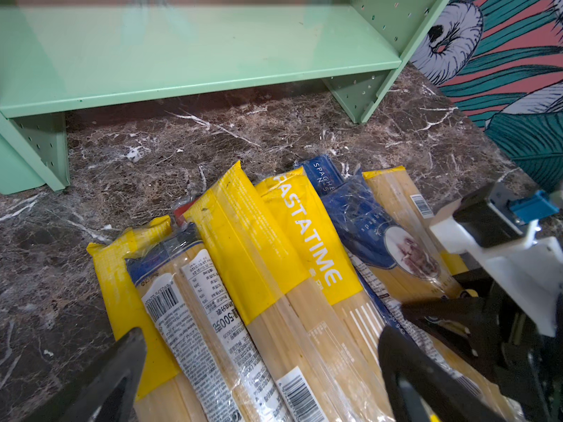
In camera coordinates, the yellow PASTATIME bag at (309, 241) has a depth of 259 mm.
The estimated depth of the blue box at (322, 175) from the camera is 348 mm.
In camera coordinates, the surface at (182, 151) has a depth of 351 mm.
